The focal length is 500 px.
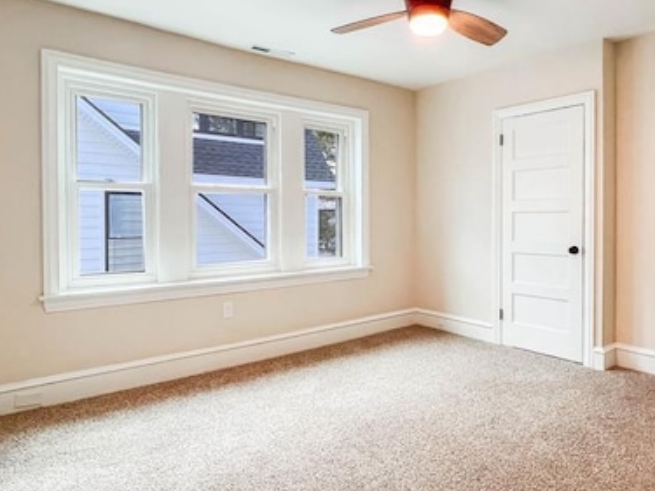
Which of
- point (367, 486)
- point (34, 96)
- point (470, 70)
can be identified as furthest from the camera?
point (470, 70)

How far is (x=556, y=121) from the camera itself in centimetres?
387

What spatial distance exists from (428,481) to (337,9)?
2763mm

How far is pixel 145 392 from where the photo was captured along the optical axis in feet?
11.7

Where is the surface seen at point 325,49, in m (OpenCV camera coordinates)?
(0.01, -1.56, 3.98)

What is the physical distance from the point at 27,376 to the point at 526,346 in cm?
366

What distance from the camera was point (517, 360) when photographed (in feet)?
12.9

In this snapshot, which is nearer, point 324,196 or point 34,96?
point 34,96

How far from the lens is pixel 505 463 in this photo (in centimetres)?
234

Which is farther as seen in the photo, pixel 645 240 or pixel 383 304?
pixel 383 304

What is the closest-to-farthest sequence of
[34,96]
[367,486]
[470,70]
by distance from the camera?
[367,486] < [34,96] < [470,70]

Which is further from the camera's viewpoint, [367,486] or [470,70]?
[470,70]

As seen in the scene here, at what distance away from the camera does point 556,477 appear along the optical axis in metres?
2.19

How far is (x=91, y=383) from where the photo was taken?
11.4ft

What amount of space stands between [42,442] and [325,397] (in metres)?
1.56

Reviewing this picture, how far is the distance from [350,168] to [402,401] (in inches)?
95.1

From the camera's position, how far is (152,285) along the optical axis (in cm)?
374

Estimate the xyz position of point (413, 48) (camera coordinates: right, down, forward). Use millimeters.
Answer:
(685, -1547, 3845)

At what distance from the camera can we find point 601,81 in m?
3.55

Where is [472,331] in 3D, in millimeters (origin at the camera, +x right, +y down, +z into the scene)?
(1402, 814, 4690)

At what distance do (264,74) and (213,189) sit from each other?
1.06 m

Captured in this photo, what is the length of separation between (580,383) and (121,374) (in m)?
3.16

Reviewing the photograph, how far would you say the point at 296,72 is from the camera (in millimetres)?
4385
